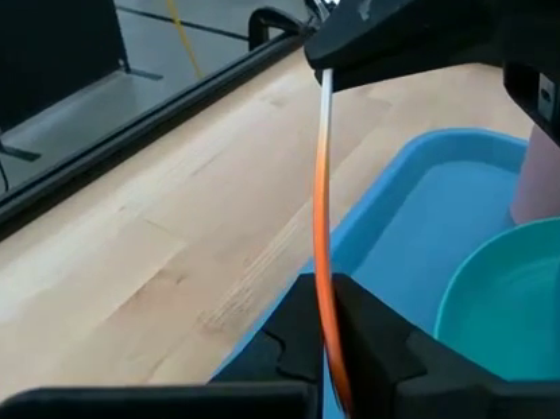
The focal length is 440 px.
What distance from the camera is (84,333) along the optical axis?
0.25m

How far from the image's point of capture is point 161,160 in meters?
0.38

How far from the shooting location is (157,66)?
2.50m

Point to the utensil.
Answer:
(319, 221)

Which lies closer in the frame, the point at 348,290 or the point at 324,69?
the point at 348,290

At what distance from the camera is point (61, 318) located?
0.26 meters

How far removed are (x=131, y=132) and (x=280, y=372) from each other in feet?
1.19

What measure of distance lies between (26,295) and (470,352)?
0.26m

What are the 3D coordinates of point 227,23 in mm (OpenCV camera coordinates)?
(-366, -1295, 3040)

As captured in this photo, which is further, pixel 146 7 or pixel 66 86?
pixel 146 7

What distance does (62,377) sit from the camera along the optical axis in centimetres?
22.8

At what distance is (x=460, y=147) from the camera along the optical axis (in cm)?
36.7

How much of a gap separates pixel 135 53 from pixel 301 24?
2368 mm

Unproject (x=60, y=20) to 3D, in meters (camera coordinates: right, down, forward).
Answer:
(-1.017, -0.874, 2.009)

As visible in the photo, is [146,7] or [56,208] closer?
[56,208]

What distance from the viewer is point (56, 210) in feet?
1.09

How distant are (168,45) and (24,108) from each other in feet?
3.56

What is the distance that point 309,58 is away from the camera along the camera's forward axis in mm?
132
